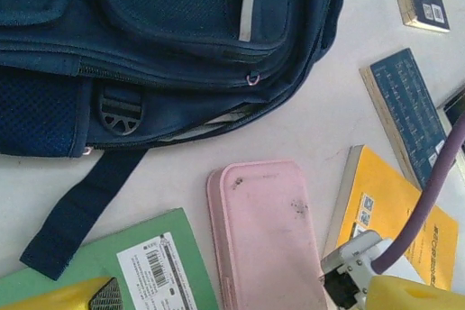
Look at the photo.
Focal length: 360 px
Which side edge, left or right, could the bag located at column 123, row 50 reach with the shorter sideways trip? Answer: Left.
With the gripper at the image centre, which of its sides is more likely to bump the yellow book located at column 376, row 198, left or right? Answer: Right.
